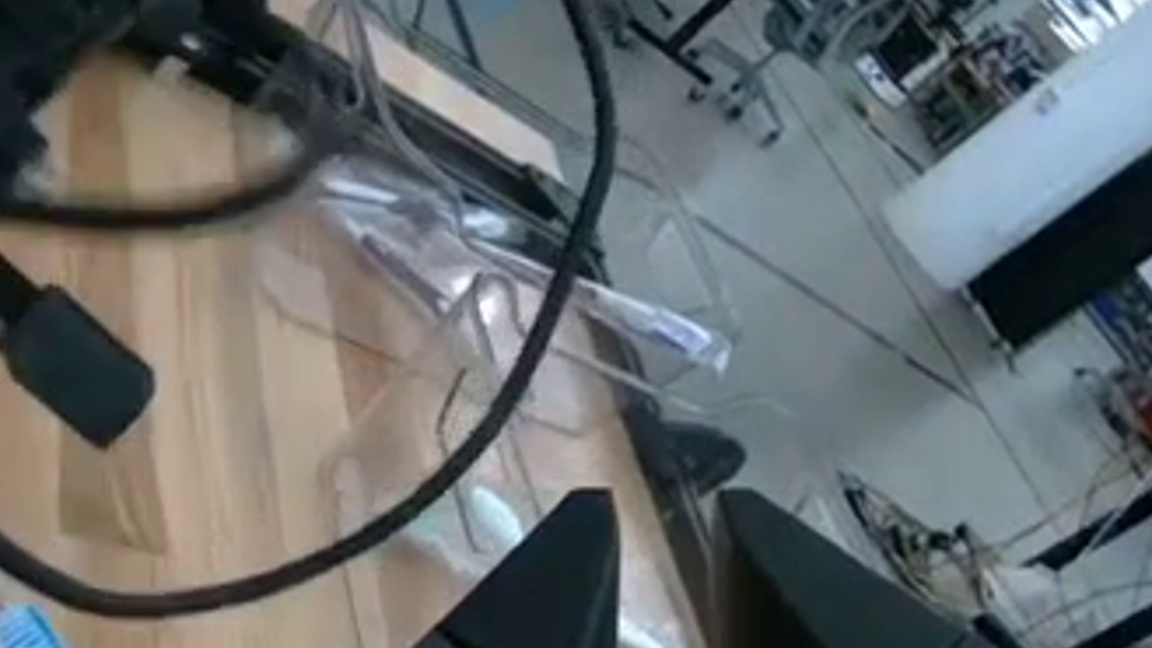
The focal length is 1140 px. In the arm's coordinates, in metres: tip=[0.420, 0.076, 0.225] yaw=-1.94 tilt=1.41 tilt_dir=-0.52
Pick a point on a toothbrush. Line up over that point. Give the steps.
Toothbrush: at (15, 635)
Going straight down, the gripper lands: below the picture
Offset right in the picture ≈ -0.006 m
Offset up in the picture ≈ 0.135 m
Picture right, in the arm's axes = (cos(yaw), sin(yaw)) = (cos(-1.94), sin(-1.94)) = (-0.361, -0.933)
Picture up, in the arm's axes = (-sin(yaw), cos(yaw)) = (0.933, -0.361)
Move = offset right · picture right + offset up · picture up = -0.006 · (-0.361, -0.933) + 0.135 · (0.933, -0.361) = (0.128, -0.043) m
New position = tip + move = (0.420, 0.076) + (0.128, -0.043) = (0.548, 0.033) m
Length of the move = √(0.128² + (-0.043)²) = 0.135 m
Lined up to begin with (within 0.02 m)? 0.135 ≥ 0.02, so no
